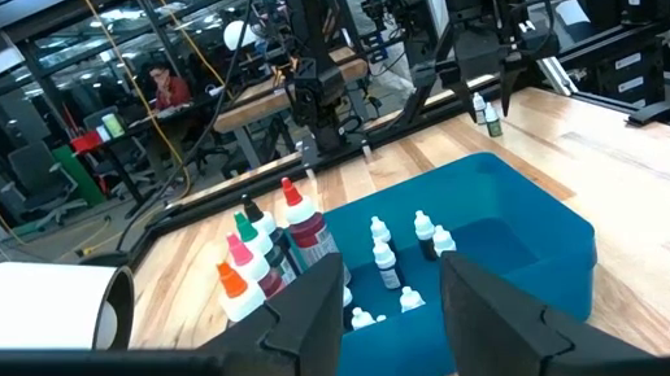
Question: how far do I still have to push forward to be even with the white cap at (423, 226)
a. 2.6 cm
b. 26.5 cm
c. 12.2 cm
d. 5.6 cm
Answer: b

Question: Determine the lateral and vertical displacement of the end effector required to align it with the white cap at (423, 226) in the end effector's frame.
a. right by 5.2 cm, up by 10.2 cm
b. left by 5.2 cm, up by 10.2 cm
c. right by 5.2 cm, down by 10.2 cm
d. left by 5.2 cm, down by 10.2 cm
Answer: c

